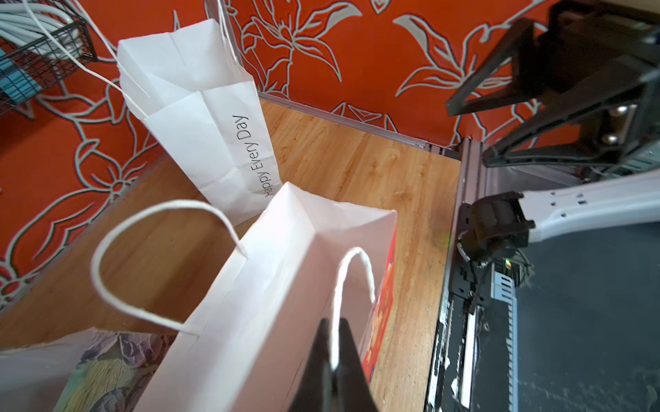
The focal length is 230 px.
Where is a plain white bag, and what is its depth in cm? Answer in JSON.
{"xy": [184, 79], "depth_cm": 42.9}
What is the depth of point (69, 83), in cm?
42.3
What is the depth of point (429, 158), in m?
0.605
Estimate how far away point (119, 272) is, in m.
0.444
